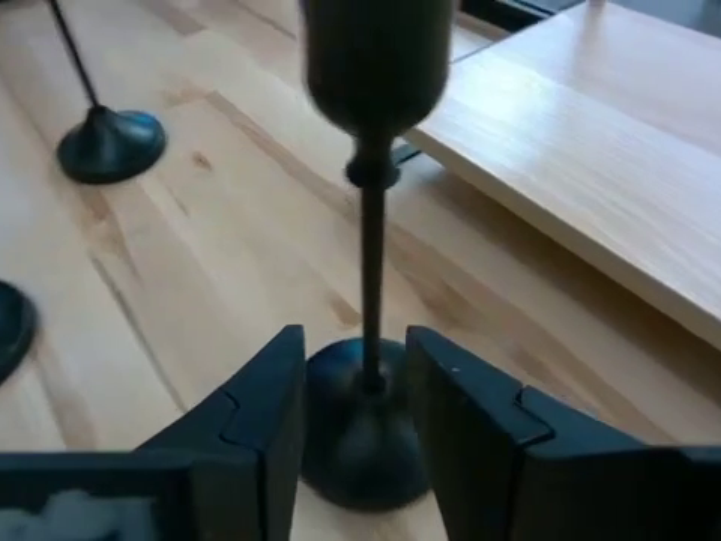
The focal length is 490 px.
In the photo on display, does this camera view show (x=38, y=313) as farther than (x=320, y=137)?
No

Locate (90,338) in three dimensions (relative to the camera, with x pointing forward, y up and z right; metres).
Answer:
(0.216, -0.032, -0.125)

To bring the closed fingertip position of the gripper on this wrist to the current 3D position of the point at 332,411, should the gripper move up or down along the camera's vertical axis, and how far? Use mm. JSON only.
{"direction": "down", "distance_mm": 31}

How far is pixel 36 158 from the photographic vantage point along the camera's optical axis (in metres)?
0.30

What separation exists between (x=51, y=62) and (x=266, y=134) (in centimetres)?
21.8

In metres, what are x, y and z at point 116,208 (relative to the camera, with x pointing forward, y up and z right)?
(0.271, 0.036, -0.141)

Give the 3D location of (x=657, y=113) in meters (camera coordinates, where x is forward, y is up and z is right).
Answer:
(0.254, 0.078, 0.147)

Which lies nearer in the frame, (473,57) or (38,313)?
(38,313)

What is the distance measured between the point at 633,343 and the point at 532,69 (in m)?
0.16

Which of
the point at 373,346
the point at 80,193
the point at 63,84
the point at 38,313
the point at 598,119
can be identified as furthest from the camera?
the point at 63,84

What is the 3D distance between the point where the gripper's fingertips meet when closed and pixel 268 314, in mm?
126

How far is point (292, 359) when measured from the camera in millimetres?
86

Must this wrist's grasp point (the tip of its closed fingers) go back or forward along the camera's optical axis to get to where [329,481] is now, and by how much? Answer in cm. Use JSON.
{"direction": "forward", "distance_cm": 6.2}

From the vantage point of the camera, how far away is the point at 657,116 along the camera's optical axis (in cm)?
25.2

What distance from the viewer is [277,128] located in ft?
1.05

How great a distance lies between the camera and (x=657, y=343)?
0.737 feet

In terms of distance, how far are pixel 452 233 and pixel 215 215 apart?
0.13 metres

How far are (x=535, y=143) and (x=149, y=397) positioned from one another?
0.21 meters

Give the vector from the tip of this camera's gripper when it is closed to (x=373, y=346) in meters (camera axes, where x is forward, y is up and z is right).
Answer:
(0.036, -0.004, 0.002)

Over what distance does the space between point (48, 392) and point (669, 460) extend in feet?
0.74

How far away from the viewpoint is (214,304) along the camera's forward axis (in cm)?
23.1

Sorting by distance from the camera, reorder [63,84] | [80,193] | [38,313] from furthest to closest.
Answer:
[63,84], [80,193], [38,313]

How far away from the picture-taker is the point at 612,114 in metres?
0.25

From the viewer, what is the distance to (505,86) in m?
0.27

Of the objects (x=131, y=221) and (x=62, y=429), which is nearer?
(x=62, y=429)

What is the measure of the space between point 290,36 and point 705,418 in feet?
1.24

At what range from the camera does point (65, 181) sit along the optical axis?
0.939 ft
